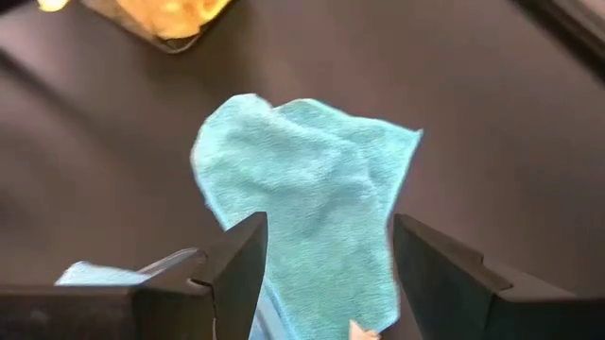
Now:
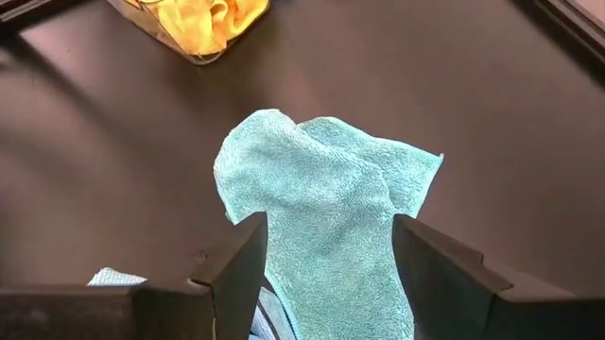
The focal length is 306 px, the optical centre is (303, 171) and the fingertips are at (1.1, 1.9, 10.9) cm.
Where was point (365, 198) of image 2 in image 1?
[344, 178]
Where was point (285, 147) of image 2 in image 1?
[263, 131]
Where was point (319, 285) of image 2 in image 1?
[305, 267]
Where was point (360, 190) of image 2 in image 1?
[338, 170]
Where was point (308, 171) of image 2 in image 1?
[287, 154]
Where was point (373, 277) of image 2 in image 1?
[356, 255]
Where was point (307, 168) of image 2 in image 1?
[286, 151]
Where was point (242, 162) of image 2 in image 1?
[220, 150]
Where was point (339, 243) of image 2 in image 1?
[322, 224]
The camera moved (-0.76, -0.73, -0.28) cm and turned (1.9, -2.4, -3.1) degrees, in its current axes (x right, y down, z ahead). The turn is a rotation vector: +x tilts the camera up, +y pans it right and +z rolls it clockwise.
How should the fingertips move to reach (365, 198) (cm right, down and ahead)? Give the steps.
Same point in image 1: (344, 178)
Lens distortion: small
Without the rotation = (344, 178) rotated by (-1.9, 2.4, 3.1) degrees = (356, 191)
Shift in x = 356 − 365 = -9 px, too small to triangulate
Estimated depth ≈ 28.1 cm
Right of the camera = (x − centre x) × depth ÷ focal length = (365 − 303) × 28.1 ÷ 306 = 5.7 cm
Down from the camera = (y − centre y) × depth ÷ focal length = (198 − 171) × 28.1 ÷ 306 = 2.5 cm
From the fingertips = (right, down, depth) − fingertips = (5.7, 2.5, 28.1) − (1.1, 1.9, 10.9) = (4.6, 0.6, 17.2) cm
If I closed now, would that point be between the fingertips? no
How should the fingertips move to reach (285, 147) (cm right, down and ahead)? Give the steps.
Same point in image 1: (263, 131)
Lens distortion: small
Without the rotation = (263, 131) rotated by (-1.9, 2.4, 3.1) degrees = (278, 140)
Shift in x = 278 − 285 = -7 px, too small to triangulate
Estimated depth ≈ 31.6 cm
Right of the camera = (x − centre x) × depth ÷ focal length = (285 − 303) × 31.6 ÷ 306 = -1.9 cm
Down from the camera = (y − centre y) × depth ÷ focal length = (147 − 171) × 31.6 ÷ 306 = -2.5 cm
From the fingertips = (right, down, depth) − fingertips = (-1.9, -2.5, 31.6) − (1.1, 1.9, 10.9) = (-3.0, -4.4, 20.7) cm
If I closed now, would that point be between the fingertips? no
